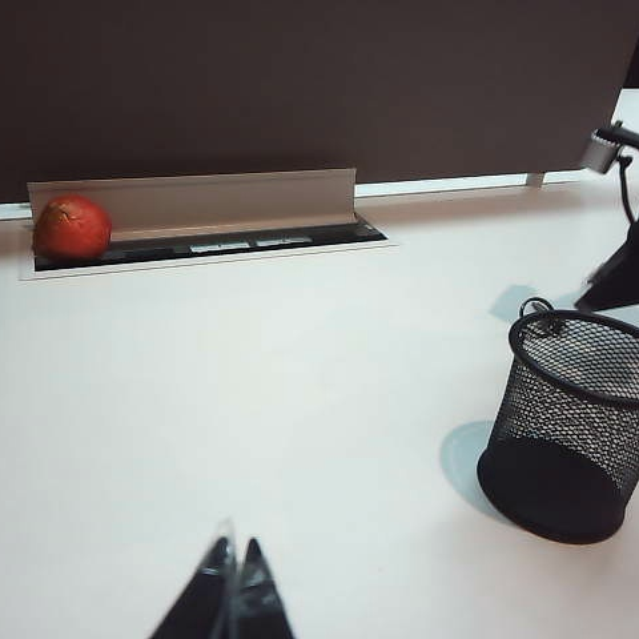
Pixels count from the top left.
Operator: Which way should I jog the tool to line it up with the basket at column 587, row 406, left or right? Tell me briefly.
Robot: Hmm, right.
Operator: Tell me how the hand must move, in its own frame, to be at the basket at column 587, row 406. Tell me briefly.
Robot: Shift 5.7 inches right, 3.7 inches down and 6.5 inches forward.
